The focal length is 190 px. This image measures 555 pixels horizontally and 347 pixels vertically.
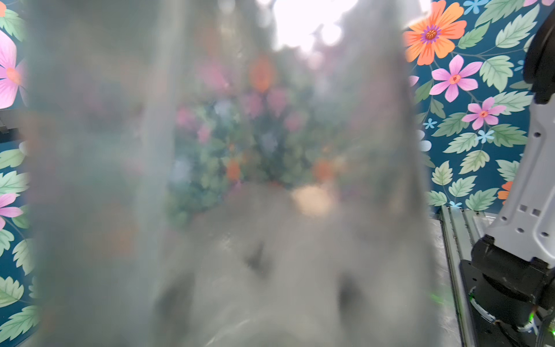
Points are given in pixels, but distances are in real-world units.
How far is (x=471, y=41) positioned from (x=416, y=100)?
0.453ft

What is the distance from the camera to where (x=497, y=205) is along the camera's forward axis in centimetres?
51.6

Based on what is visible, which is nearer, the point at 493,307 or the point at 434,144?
the point at 493,307

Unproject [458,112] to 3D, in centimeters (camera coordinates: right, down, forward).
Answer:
(47.8, -14.6, 48.4)

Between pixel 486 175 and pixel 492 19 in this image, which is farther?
pixel 486 175

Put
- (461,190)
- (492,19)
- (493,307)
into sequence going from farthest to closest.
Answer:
1. (461,190)
2. (492,19)
3. (493,307)

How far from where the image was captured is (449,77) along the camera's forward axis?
46.7 cm

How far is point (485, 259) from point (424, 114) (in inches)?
14.75

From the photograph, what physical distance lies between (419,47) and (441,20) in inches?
2.13

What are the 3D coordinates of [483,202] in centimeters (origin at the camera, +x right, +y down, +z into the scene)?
(59.1, 7.2, 52.9)

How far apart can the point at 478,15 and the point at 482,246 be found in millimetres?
448

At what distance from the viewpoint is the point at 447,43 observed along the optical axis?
1.464ft

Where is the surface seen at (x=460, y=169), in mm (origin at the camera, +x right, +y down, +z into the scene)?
(527, -13, 528)

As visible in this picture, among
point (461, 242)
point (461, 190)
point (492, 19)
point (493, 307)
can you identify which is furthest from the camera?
point (461, 190)

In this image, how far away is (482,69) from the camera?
433 millimetres

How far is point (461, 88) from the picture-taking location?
463mm

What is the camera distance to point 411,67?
498 millimetres

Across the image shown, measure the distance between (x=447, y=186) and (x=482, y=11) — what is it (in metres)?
0.391

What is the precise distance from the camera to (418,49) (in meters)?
0.476

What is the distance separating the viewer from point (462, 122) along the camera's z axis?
48.8cm

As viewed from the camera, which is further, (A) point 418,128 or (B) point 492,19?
(A) point 418,128

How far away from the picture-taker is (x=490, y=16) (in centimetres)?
39.8

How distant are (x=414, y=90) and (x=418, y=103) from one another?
0.032 meters
